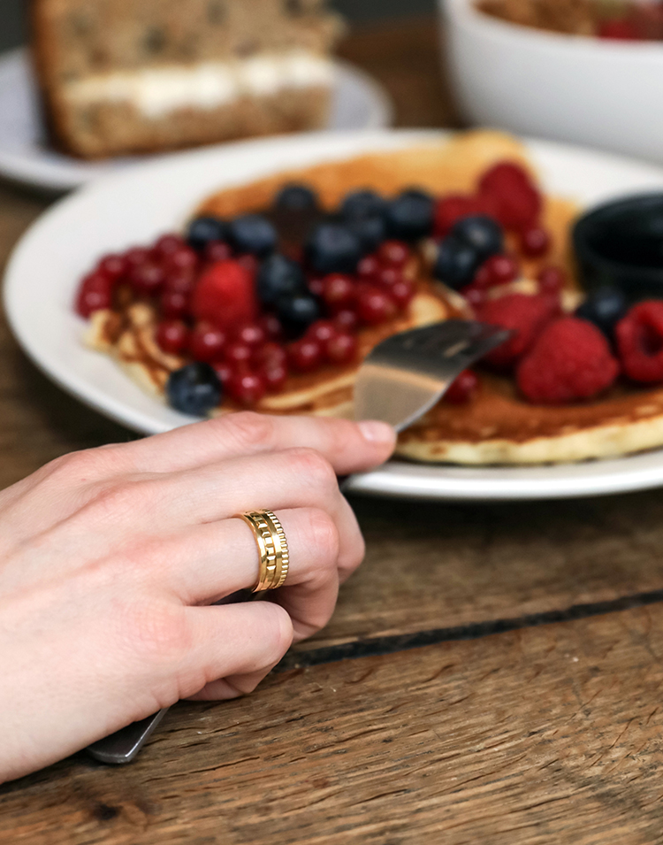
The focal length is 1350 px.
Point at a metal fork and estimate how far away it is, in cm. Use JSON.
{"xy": [377, 398], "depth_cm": 35.8}
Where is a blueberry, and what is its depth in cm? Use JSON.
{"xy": [333, 249], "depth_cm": 42.9}
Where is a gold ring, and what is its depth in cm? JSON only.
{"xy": [269, 549], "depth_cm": 30.0}
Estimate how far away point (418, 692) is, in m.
0.315
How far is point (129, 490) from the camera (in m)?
0.305
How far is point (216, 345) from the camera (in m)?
0.399
